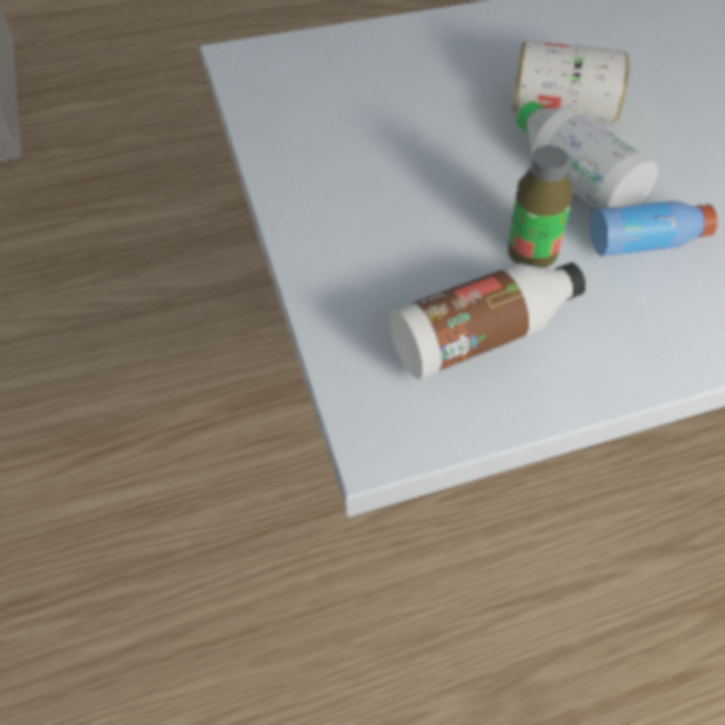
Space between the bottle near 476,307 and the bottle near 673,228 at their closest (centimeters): 5
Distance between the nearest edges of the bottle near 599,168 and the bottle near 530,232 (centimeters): 5
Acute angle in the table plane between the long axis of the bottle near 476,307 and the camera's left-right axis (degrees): 25
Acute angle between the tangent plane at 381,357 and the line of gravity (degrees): 90
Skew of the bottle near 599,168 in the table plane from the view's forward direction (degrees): 32
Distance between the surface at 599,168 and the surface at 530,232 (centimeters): 10
